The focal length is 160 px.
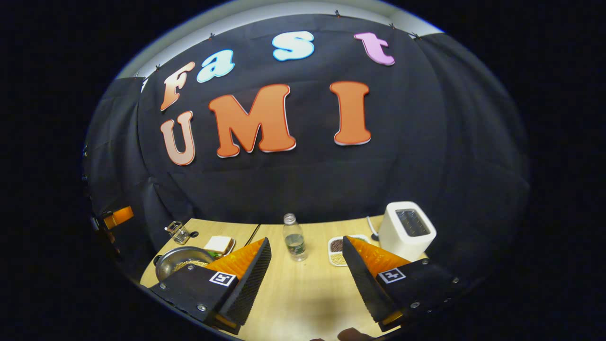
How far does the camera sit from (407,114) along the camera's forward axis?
1.643 feet

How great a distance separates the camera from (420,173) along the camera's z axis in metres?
0.60

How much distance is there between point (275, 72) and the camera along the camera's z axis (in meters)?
0.46

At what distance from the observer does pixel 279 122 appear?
534 millimetres

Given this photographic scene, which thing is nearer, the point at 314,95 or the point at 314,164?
the point at 314,95

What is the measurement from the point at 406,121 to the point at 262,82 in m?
0.62

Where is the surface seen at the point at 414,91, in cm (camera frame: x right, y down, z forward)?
(50.3, -42.5, 45.1)

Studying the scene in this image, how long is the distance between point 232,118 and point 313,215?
0.62 m

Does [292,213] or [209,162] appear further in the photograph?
[292,213]

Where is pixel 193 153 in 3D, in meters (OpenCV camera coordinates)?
(-0.540, -0.117, 0.598)

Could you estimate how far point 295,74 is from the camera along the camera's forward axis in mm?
459

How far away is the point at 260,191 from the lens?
66.6cm

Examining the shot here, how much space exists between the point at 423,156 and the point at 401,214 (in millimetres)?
414

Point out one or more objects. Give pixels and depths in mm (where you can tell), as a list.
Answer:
- white toaster (407, 232): 303 mm
- water bottle (294, 239)
- wooden table (312, 293)
- pot (177, 265)

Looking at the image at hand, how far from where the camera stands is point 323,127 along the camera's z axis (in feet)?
1.78

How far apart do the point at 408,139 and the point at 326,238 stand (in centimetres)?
59.3

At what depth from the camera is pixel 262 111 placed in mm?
515
